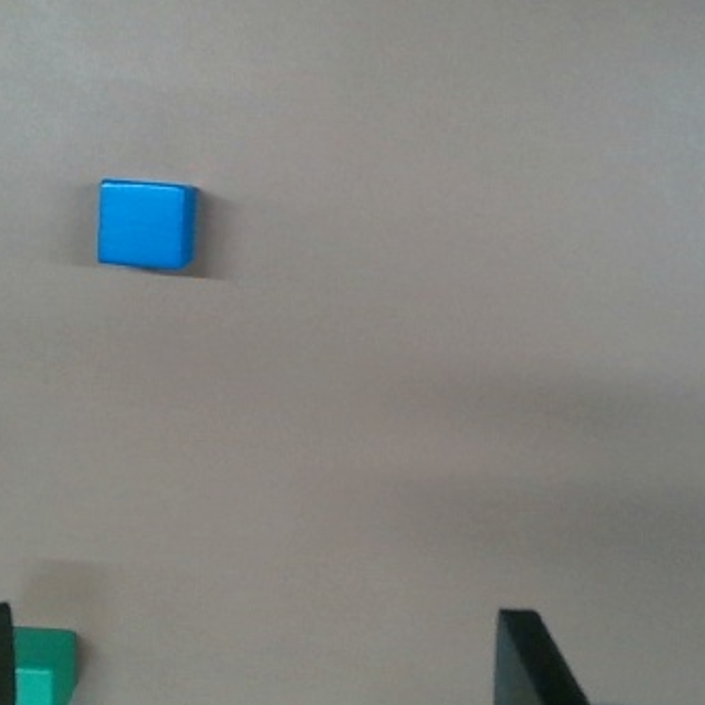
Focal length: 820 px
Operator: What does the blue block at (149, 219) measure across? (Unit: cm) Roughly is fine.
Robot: Something like 6cm.
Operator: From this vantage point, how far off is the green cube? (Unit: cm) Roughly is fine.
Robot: The green cube sits about 56cm away.
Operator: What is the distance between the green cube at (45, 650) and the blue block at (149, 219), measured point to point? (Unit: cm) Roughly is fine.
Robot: My estimate is 31cm.
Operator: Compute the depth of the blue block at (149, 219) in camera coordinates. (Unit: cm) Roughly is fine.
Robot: Approximately 48cm.
